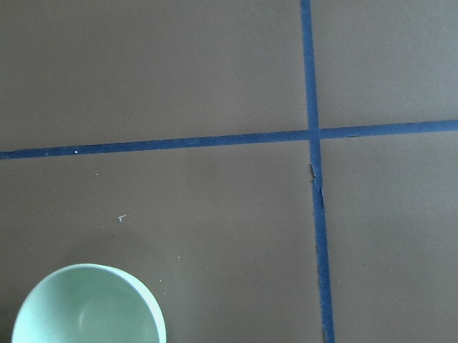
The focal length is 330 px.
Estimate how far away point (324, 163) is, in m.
0.319
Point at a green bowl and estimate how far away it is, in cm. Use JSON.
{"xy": [84, 303], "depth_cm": 32.6}
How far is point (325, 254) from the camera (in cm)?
30.9
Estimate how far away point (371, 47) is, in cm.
32.6
